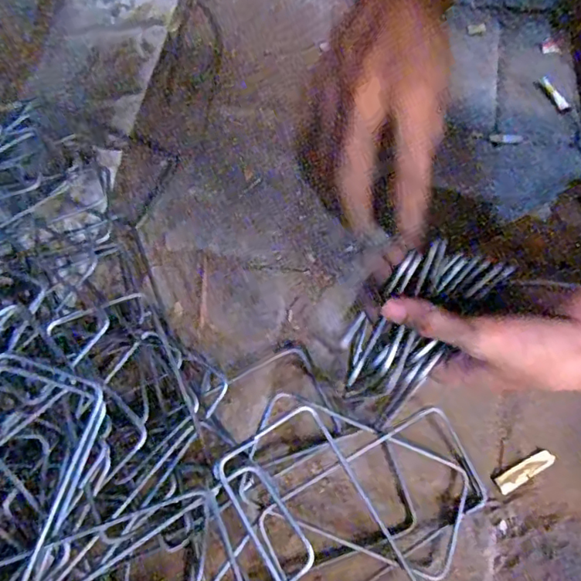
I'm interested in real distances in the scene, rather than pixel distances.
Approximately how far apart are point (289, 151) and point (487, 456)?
38.9 centimetres

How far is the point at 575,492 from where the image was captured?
1.616 feet

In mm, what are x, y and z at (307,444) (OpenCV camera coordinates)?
(16, 150, 516)

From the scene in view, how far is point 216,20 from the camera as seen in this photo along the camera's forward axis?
2.331ft

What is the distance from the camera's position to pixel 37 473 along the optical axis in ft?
1.52

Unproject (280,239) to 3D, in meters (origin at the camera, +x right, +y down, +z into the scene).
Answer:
(-0.012, -0.056, 0.588)

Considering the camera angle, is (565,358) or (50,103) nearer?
(565,358)

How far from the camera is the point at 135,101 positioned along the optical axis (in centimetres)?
66.4

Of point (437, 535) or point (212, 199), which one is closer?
point (437, 535)

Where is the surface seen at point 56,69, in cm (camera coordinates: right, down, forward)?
(-29.5, -27.7, 66.6)

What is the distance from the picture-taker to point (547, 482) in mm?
494

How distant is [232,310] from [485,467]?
0.963ft

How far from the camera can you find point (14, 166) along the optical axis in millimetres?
592

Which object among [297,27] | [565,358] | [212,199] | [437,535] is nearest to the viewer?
[565,358]

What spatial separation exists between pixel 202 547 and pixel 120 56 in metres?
0.59

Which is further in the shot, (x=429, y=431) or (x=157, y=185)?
(x=157, y=185)

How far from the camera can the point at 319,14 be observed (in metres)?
0.70

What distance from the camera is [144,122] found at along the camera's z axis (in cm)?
64.8

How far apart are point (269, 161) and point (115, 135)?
19.0cm

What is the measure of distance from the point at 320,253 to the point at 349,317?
0.08 m

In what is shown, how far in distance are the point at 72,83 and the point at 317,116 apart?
1.017ft

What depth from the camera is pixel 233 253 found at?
1.920ft

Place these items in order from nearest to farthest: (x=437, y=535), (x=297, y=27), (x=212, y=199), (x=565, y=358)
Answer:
(x=565, y=358), (x=437, y=535), (x=212, y=199), (x=297, y=27)
